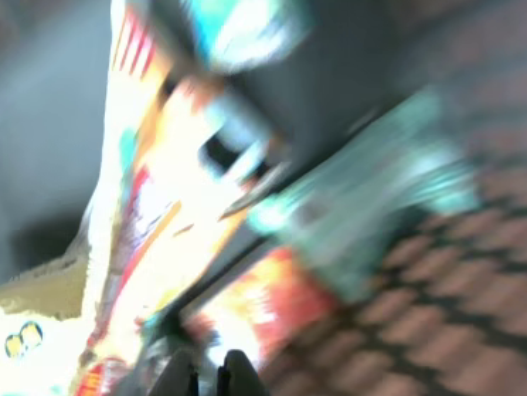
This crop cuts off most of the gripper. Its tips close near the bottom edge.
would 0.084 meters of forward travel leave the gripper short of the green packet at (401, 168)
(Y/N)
Y.

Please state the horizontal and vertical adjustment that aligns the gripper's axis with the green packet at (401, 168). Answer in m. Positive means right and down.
0.123, 0.028

